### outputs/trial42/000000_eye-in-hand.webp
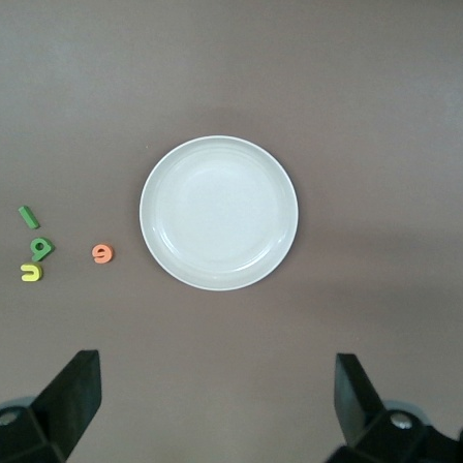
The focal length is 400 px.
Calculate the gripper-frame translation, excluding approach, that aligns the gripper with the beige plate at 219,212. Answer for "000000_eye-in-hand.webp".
Left: 0.022 m, up: 0.023 m.
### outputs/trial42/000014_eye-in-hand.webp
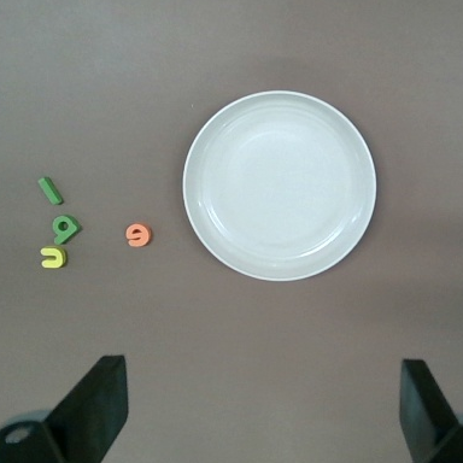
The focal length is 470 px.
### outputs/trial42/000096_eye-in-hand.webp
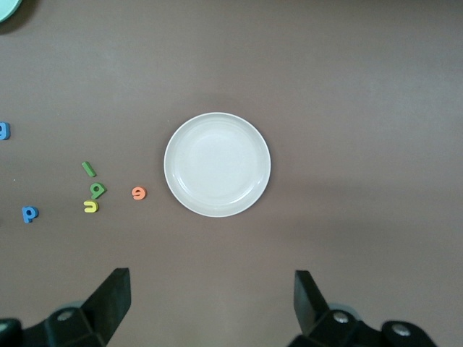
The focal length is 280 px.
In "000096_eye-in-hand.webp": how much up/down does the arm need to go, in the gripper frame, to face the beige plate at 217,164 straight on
Up: 0.035 m.
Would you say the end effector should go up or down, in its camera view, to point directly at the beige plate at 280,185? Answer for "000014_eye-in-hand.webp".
Up.
